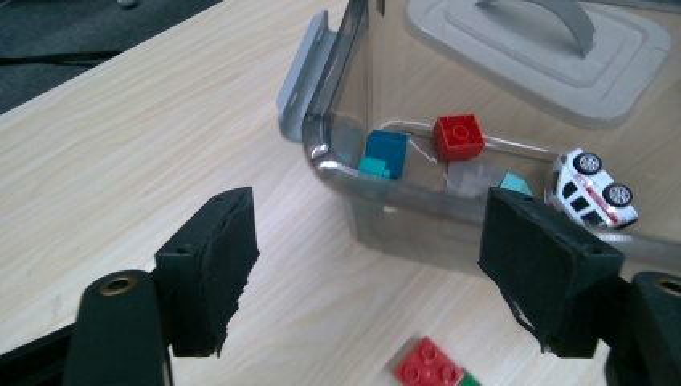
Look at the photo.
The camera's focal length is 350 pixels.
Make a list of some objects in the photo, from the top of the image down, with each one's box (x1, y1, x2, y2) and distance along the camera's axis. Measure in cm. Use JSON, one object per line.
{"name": "clear plastic bin", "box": [278, 0, 681, 273], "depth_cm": 21.4}
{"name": "gray plastic lid", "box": [408, 0, 671, 127], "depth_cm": 35.3}
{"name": "red toy brick", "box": [434, 114, 485, 161], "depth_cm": 28.7}
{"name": "blue toy brick", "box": [365, 130, 408, 179], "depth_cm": 27.9}
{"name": "white toy car", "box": [544, 148, 638, 228], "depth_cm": 24.5}
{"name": "blue toy brick", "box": [358, 158, 390, 179], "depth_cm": 26.4}
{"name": "blue toy brick", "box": [500, 172, 533, 196], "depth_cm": 25.6}

